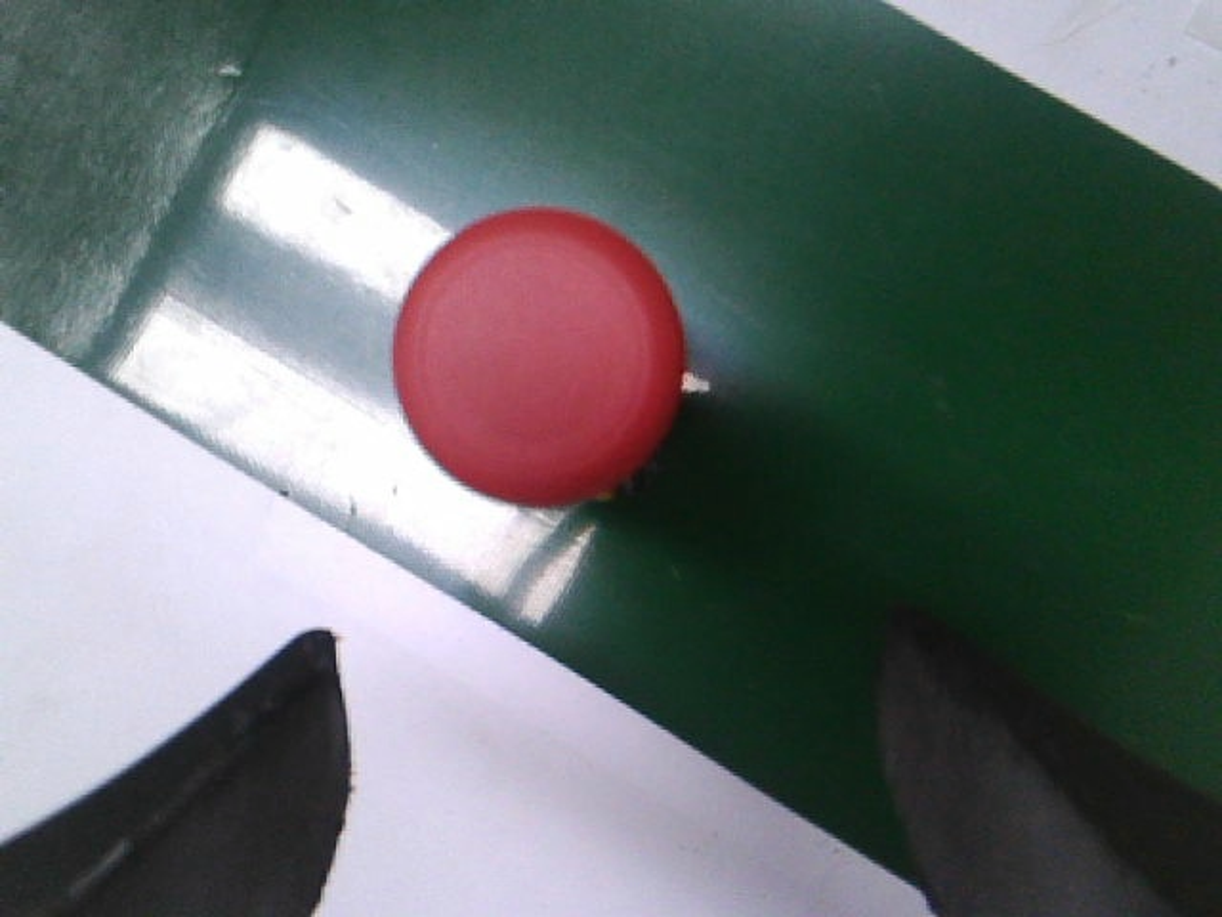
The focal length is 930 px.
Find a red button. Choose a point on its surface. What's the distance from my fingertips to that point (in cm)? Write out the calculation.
Where the fingertips would meet: at (622, 692), depth ≈ 11.7 cm
Red button: at (541, 333), depth ≈ 10.1 cm
Ahead = object depth - fingertip depth = 10.1 - 11.7 = -1.6 cm
Right of the fingertips ≈ -0.9 cm
Down from the fingertips ≈ -4.3 cm
Total distance = √(ahead² + right² + down²) = √((-1.6)² + (-0.9)² + (-4.3)²) = 4.7 cm
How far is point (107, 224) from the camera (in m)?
0.200
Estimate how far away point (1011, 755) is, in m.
0.083
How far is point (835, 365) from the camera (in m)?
0.189
